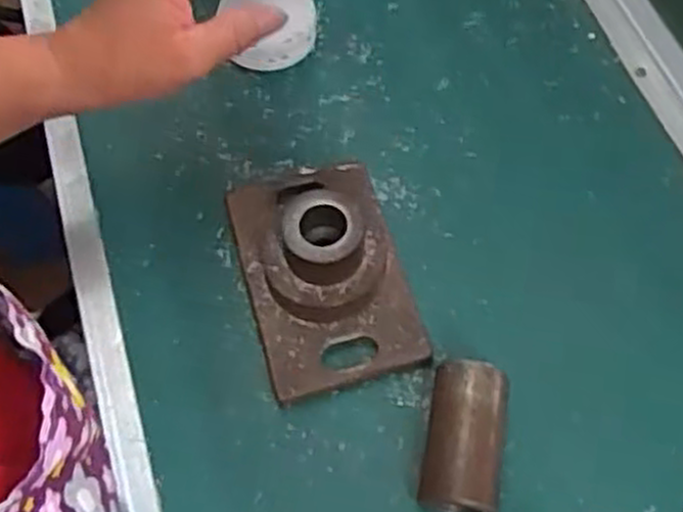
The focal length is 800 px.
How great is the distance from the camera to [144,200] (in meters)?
0.497

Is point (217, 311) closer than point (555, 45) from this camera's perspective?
Yes

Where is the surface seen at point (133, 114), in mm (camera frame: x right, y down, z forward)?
(-136, -93, 530)

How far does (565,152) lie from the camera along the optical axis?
514mm

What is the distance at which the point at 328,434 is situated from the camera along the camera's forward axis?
42.9 centimetres

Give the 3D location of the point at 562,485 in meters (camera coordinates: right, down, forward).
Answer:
(0.116, 0.120, 0.417)

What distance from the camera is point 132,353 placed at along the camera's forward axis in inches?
17.99

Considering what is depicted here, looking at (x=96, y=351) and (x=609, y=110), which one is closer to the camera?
(x=96, y=351)

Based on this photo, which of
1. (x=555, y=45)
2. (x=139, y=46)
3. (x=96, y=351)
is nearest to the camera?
(x=139, y=46)

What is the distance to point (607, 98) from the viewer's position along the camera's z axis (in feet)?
1.744

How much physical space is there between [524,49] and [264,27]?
0.221 meters

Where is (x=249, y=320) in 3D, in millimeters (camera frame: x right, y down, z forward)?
(-52, 37, 463)

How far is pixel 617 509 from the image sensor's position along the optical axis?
41.0 centimetres

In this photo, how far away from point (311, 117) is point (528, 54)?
0.523 ft

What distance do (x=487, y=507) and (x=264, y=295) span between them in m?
0.169

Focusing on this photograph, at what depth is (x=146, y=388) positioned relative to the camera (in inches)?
17.57

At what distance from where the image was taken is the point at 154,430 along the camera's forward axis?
0.436 metres

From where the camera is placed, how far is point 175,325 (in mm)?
465

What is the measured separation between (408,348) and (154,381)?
14.1 centimetres

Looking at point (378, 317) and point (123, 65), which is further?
point (378, 317)

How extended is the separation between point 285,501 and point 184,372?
3.67 inches

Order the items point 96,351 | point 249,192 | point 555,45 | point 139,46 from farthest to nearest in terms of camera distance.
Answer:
point 555,45
point 249,192
point 96,351
point 139,46

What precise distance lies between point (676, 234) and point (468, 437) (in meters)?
0.203
